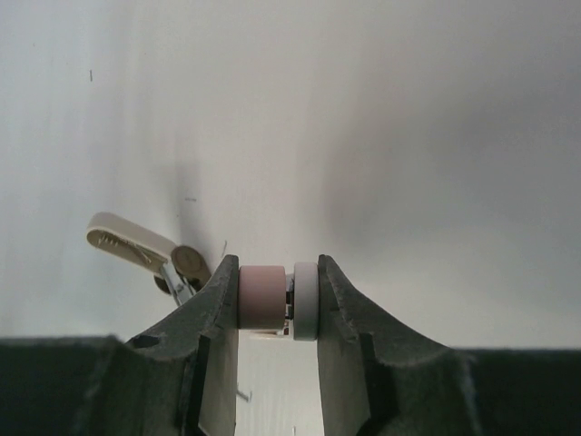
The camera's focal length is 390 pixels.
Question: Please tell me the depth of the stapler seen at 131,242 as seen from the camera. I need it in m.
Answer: 0.250 metres

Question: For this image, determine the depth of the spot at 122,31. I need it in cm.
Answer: 36.3 centimetres

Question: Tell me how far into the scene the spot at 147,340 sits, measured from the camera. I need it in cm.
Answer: 7.4 centimetres

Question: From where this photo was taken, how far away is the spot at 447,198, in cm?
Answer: 17.8 centimetres

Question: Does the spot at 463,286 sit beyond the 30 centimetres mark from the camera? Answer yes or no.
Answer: No

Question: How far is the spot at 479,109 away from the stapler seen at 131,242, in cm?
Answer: 21.2 centimetres

